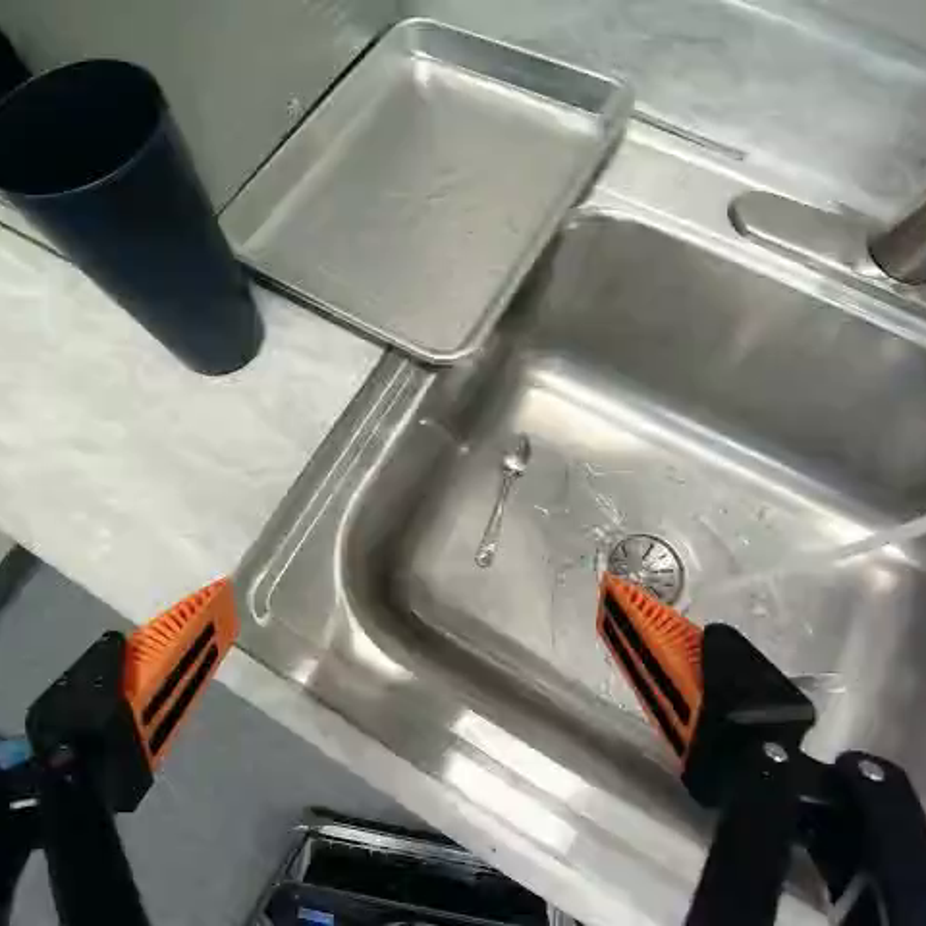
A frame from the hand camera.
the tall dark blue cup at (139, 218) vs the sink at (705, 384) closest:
The tall dark blue cup.
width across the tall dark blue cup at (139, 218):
7.7 cm.
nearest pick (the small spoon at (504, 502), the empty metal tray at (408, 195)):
The empty metal tray.
